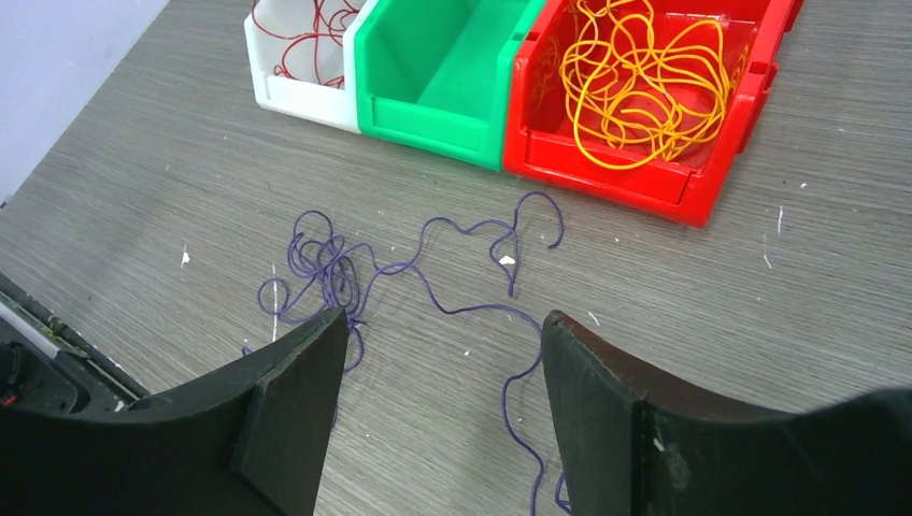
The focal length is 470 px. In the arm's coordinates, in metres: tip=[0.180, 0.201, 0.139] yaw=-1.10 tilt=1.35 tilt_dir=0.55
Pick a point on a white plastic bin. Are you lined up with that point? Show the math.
White plastic bin: pixel (299, 97)
Spot straight below the gripper: (522, 394)
Error right in the picture ≈ -0.154 m
Error up in the picture ≈ 0.235 m
Picture right, in the arm's axes = (cos(yaw), sin(yaw)) = (cos(-1.10), sin(-1.10)) = (0.454, -0.891)
Picture up, in the arm's axes = (-sin(yaw), cos(yaw)) = (0.891, 0.454)
Move = error right × picture right + error up × picture up = -0.154 × (0.454, -0.891) + 0.235 × (0.891, 0.454) = (0.139, 0.244) m
Target = tip + move = (0.180, 0.201) + (0.139, 0.244) = (0.319, 0.445) m
Length of the move = √(0.139² + 0.244²) = 0.281 m
Lined up (within 0.02 m)? 0.281 ≥ 0.02, so no
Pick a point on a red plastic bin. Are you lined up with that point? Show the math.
Red plastic bin: pixel (666, 188)
Spot straight below the gripper: (522, 394)
Error right in the picture ≈ 0.091 m
Error up in the picture ≈ 0.093 m
Picture right, in the arm's axes = (cos(yaw), sin(yaw)) = (cos(-1.10), sin(-1.10)) = (0.454, -0.891)
Picture up, in the arm's axes = (-sin(yaw), cos(yaw)) = (0.891, 0.454)
Move = error right × picture right + error up × picture up = 0.091 × (0.454, -0.891) + 0.093 × (0.891, 0.454) = (0.124, -0.039) m
Target = tip + move = (0.180, 0.201) + (0.124, -0.039) = (0.304, 0.162) m
Length of the move = √(0.124² + (-0.039)²) = 0.130 m
Lined up (within 0.02 m)? 0.130 ≥ 0.02, so no
